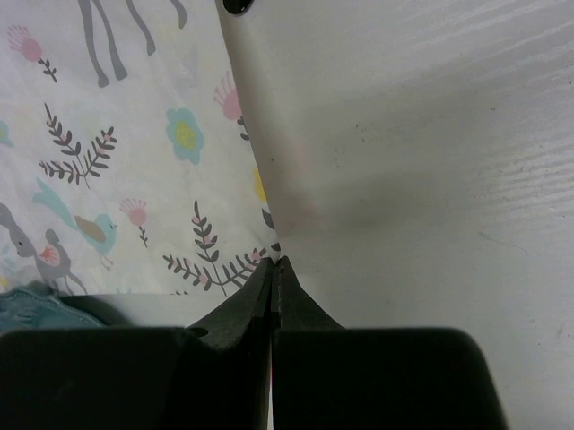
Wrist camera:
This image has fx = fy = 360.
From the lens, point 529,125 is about 117 mm away.
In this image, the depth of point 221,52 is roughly 143 mm.
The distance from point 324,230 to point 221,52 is 89 mm.
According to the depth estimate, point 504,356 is 165 mm from the camera.
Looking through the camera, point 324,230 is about 168 mm away.
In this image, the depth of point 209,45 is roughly 144 mm.
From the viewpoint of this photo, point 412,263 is 159 mm away.
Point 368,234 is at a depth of 160 mm.
